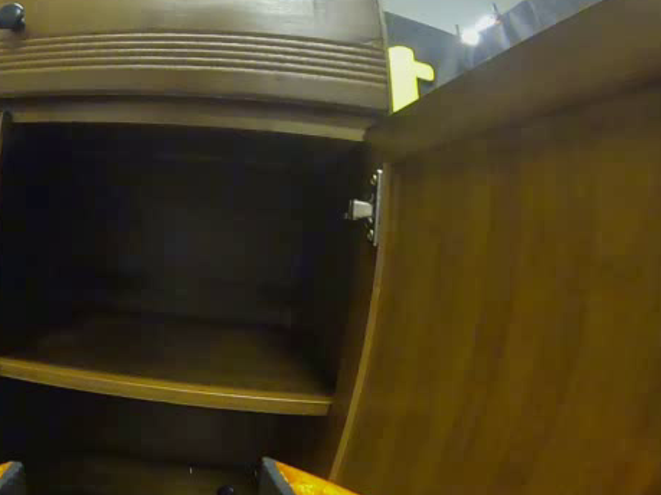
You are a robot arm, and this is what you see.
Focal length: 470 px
Compute the depth of the spot at <212, 289> in camera coordinates. (in centimetres) Answer in JSON.
Answer:
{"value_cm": 66.4}
Compute the depth of the spot at <258, 278> in camera coordinates. (in centimetres) Answer in JSON.
Answer:
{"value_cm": 68.0}
Compute the depth of the spot at <327, 346> in camera coordinates. (in centimetres) Answer in JSON.
Answer:
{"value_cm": 41.3}
